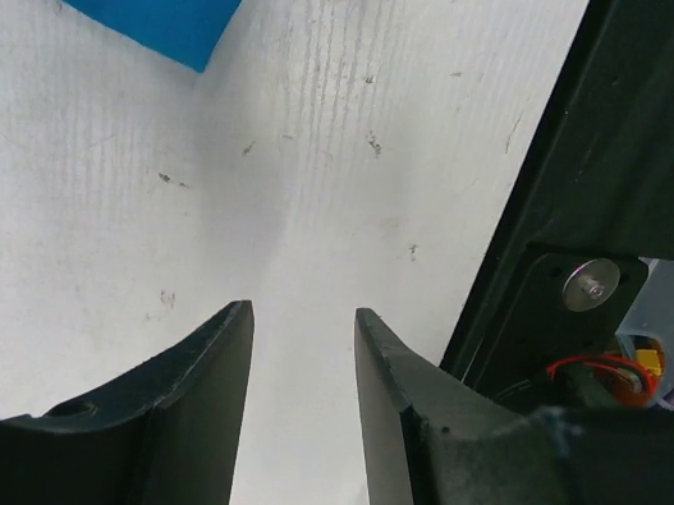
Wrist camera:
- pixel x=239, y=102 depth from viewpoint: 174mm
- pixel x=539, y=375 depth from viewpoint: 264mm
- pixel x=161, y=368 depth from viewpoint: 92mm
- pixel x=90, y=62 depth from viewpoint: 156mm
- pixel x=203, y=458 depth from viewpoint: 92mm
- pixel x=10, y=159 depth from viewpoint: 165mm
